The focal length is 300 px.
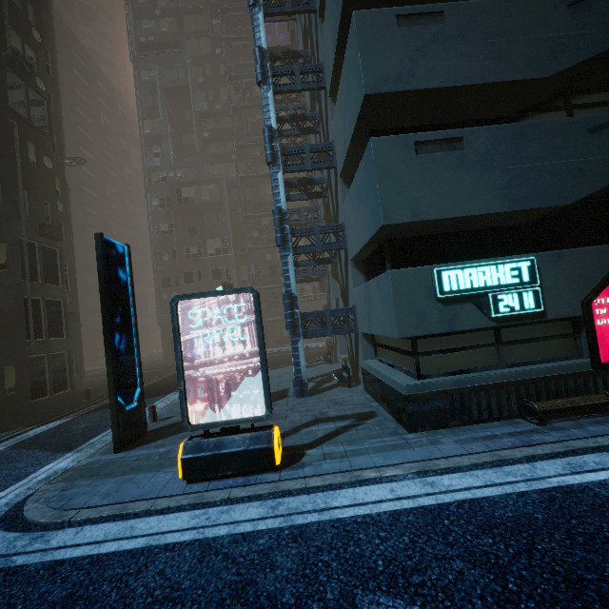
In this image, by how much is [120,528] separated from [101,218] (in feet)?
184

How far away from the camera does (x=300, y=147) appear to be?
11.0 m

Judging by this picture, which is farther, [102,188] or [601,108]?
[102,188]

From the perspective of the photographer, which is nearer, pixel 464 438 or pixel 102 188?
pixel 464 438

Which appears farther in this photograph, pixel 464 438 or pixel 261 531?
pixel 464 438

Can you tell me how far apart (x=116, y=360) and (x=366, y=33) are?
9.83 m

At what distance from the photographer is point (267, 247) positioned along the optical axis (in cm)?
3322

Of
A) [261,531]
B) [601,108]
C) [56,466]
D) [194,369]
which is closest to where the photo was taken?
[261,531]

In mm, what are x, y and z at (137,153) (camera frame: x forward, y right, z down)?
(61938, -33969, -30678)

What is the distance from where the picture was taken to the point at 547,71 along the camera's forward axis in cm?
701

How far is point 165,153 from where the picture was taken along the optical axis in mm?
34688

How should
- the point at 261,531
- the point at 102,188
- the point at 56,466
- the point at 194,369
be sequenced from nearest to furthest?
the point at 261,531 < the point at 56,466 < the point at 194,369 < the point at 102,188

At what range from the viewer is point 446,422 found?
6469 millimetres

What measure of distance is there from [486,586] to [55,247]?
22.7m

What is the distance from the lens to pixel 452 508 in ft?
13.2

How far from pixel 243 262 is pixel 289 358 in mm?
15931

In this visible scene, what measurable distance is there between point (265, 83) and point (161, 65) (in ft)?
113

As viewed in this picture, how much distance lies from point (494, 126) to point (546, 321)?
4.60 metres

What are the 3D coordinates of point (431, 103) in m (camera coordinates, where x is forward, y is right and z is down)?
(7.42, 3.10, -4.91)

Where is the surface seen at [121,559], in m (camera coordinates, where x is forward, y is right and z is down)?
(3.83, -2.30, 3.20)

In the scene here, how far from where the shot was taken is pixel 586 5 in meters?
7.12

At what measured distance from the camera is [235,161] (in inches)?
1312

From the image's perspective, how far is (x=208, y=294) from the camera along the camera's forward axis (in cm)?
579
